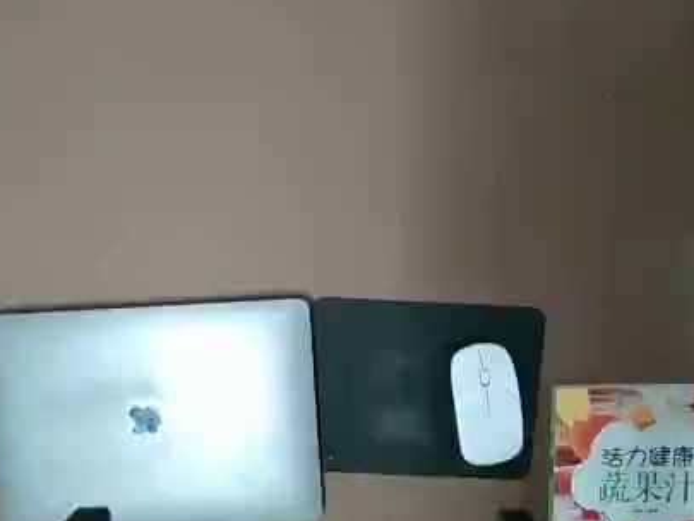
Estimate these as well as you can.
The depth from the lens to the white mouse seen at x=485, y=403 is 574 mm.
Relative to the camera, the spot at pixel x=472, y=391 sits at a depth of 573 mm.
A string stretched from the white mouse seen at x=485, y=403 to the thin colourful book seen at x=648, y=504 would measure 186 mm.
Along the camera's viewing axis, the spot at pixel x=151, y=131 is 570 mm out.
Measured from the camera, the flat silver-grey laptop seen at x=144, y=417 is 591 mm away.
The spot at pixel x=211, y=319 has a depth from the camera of 581 mm.
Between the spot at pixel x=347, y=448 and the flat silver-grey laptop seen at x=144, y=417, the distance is 186 mm.
